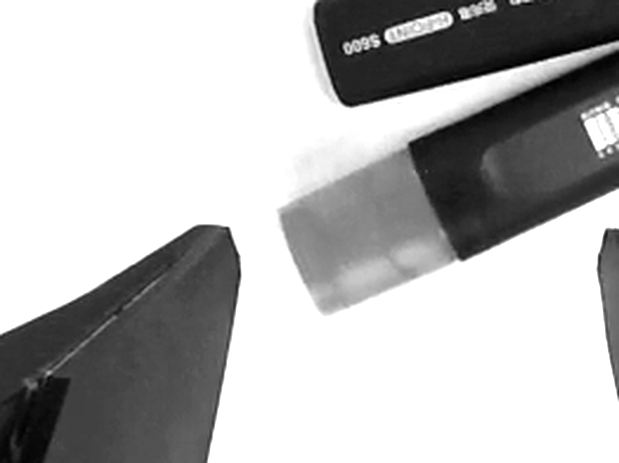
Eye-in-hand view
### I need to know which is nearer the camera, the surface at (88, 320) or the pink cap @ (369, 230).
the surface at (88, 320)

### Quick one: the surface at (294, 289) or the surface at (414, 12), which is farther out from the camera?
the surface at (294, 289)

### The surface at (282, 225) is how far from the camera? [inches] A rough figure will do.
8 in

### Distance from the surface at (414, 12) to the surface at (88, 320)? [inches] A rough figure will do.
4 in

